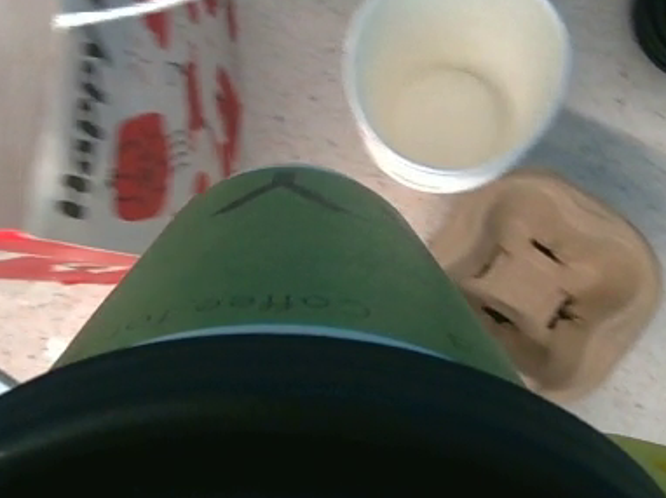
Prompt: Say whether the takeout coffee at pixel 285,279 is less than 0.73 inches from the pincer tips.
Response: no

